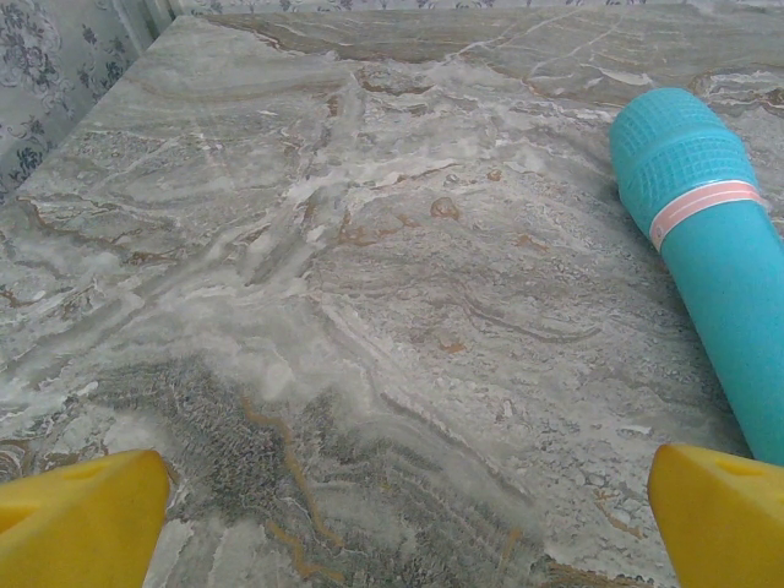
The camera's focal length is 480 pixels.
The gripper needs to line up with the teal pen @ (x=711, y=245); what side-to-side move does that take? Round it. Say it as you would aloud.

Right: ten centimetres

Teleop check: in the wrist view, should I jog up or down to line up with the teal pen @ (x=711, y=245), and how far? Round it. Say it as you would aloud.

Up: two centimetres

Depth reading at the teal pen @ (x=711, y=245)? Round it. Say it as you would aloud.

Sixteen centimetres

